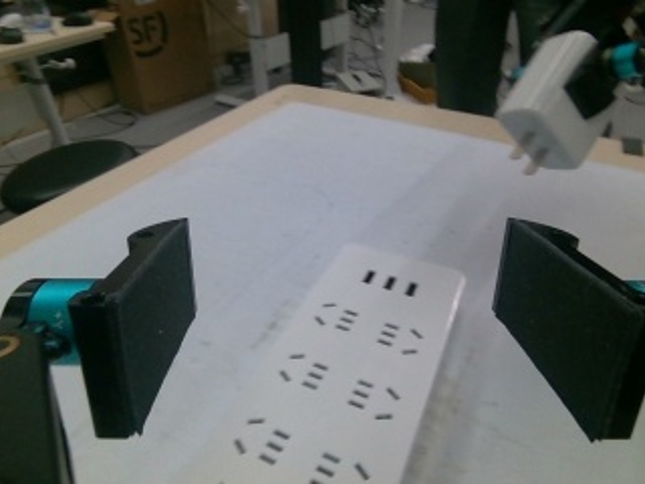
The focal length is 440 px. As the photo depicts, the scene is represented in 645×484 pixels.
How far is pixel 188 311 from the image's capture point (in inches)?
3.92

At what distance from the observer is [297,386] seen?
22.2 cm

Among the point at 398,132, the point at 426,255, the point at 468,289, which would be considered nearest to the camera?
the point at 468,289

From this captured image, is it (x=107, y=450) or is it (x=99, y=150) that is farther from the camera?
(x=99, y=150)

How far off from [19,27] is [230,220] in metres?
1.36

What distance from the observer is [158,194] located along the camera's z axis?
0.43 m

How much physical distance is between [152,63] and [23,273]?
2.35 meters

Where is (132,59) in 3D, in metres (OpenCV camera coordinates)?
(-1.006, -0.962, 2.260)

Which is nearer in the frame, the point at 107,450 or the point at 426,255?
the point at 107,450

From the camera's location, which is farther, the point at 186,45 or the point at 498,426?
the point at 186,45

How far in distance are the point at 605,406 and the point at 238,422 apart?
169 mm

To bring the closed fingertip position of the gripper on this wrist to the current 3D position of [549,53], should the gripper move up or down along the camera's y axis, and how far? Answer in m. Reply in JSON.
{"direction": "up", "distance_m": 0.100}

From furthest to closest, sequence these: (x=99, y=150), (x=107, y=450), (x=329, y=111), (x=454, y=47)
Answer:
(x=454, y=47) > (x=99, y=150) > (x=329, y=111) > (x=107, y=450)

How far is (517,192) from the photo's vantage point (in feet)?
1.38

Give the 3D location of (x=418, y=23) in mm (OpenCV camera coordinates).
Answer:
(742, -1701, 3416)

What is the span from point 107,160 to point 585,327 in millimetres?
1103

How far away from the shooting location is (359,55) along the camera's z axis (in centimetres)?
296.8

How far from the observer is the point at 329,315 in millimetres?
260

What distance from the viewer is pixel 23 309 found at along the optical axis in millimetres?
76

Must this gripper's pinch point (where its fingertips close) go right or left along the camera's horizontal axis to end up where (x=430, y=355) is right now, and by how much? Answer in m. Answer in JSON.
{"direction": "right", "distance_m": 0.052}

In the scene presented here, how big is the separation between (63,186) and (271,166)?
674mm

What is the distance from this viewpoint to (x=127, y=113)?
2435mm

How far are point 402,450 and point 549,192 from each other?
31.8 cm

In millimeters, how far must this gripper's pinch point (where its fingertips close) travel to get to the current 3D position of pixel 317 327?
146

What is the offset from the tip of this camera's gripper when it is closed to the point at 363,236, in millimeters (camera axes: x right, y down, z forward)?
(29, -12, 257)

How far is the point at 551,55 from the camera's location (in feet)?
0.71

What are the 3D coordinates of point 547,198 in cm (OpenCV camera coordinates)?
(20.7, -4.0, 41.1)
